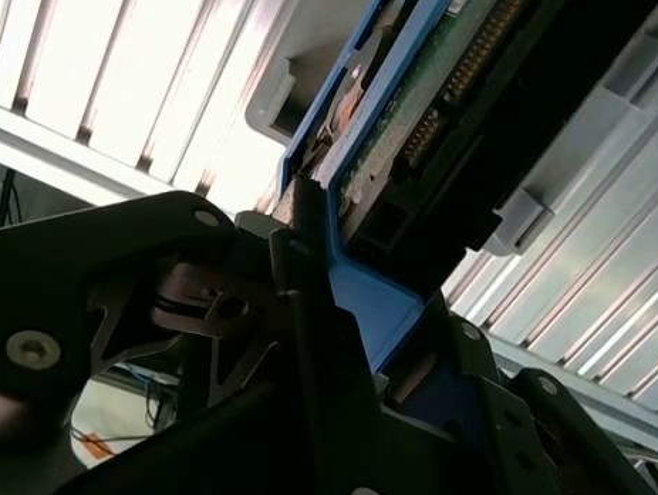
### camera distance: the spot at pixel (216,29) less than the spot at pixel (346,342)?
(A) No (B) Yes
A

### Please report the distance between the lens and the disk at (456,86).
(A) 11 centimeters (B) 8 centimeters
A

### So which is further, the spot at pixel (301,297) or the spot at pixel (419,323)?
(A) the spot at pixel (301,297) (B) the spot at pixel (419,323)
B

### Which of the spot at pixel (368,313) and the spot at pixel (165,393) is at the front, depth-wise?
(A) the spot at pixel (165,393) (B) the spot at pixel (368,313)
B

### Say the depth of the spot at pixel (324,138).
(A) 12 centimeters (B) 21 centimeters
B

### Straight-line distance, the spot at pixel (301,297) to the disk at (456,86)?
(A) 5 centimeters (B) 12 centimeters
A

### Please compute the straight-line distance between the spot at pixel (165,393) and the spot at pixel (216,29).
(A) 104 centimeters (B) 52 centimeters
A

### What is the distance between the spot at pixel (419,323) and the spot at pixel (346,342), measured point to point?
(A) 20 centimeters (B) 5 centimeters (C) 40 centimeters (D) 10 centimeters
B

